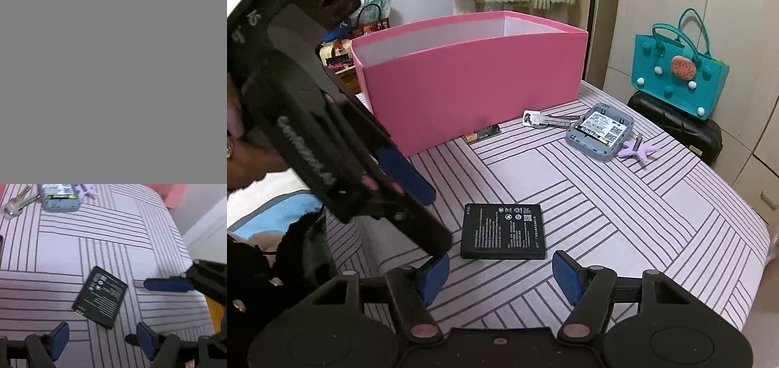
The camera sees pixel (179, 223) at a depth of 79.6 cm.
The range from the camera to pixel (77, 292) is 19.7 cm.
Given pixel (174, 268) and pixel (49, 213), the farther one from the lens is pixel (174, 268).
